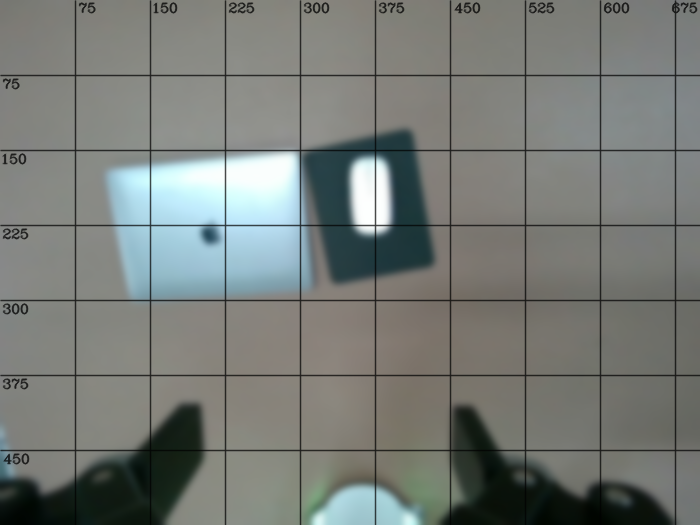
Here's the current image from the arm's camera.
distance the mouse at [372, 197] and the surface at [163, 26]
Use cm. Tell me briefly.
Best guess: 38.8 centimetres.
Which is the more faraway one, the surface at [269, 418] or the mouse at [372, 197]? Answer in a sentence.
The surface at [269, 418] is more distant.
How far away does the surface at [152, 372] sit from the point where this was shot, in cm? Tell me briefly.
72.1 centimetres or so.
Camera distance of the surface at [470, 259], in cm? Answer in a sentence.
It's about 65.1 centimetres away.
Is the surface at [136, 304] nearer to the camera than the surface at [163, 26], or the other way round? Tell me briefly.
The surface at [163, 26], it seems.
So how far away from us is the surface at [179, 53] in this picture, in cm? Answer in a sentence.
I'd estimate 61.1 centimetres.
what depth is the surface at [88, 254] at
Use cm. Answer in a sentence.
The camera is 68.2 centimetres from the surface at [88, 254].
